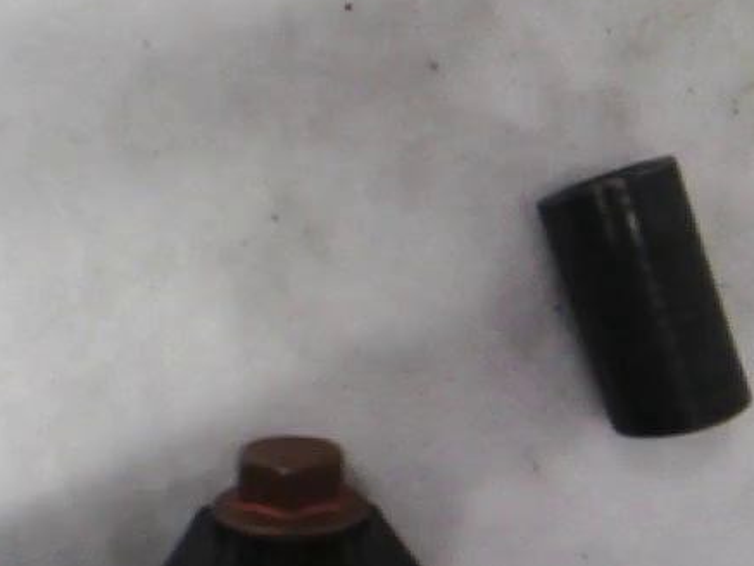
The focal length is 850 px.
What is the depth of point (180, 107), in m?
0.107
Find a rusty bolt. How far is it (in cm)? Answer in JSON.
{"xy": [289, 484], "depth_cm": 10.7}
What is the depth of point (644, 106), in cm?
11.1
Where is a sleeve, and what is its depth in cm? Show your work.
Pixel: (646, 295)
Edge pixels: (602, 175), (686, 432)
Size in pixels = sqrt((686 - 602)^2 + (432 - 175)^2) = 270 px
Actual size ≈ 3.2 cm
Distance from the camera = focal length * actual size / size in pixels = 850 * 3.2 / 270 = 10.1 cm
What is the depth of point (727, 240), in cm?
11.4
